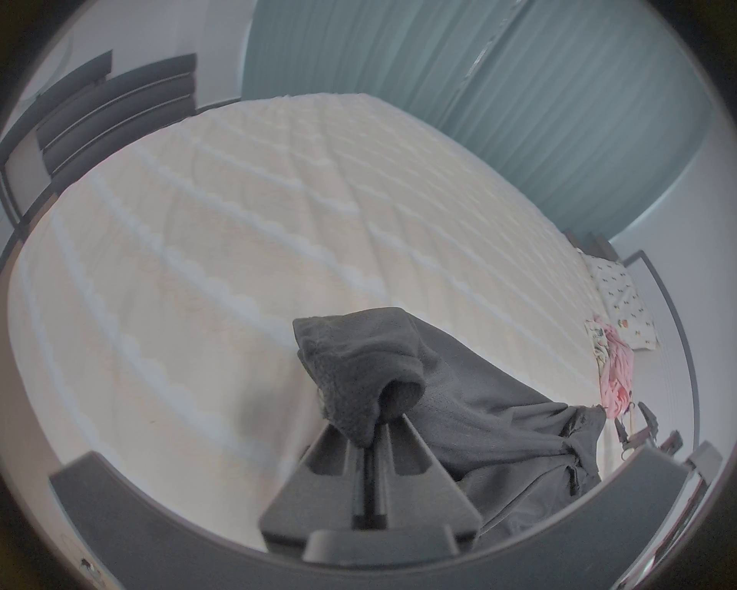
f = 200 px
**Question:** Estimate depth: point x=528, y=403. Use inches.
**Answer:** The depth is 6.7in.

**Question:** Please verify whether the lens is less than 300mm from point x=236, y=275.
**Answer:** yep

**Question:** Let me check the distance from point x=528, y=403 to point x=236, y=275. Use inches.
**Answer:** They're about 12.5in apart.

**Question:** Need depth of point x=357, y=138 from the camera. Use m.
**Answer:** Close to 0.355m.

